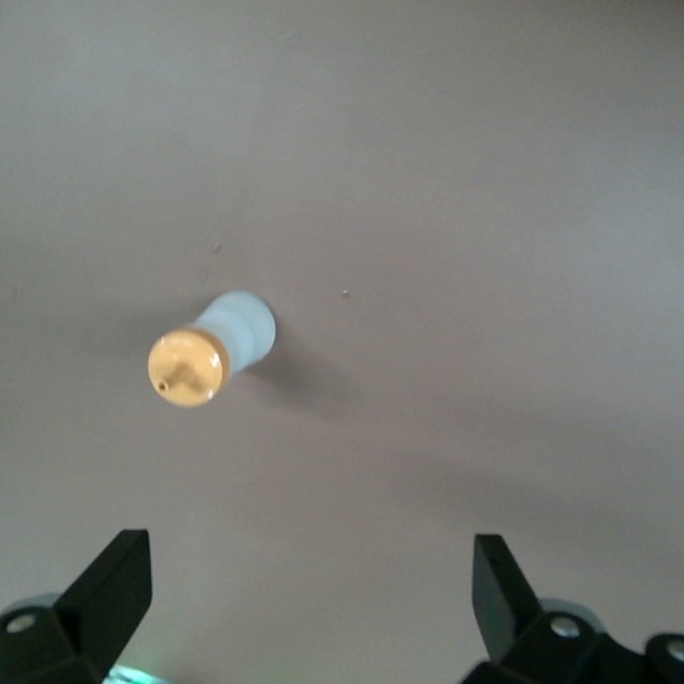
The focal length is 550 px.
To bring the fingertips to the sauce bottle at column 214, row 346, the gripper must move 8.3 cm to the left, 3.2 cm up and 22.4 cm forward.
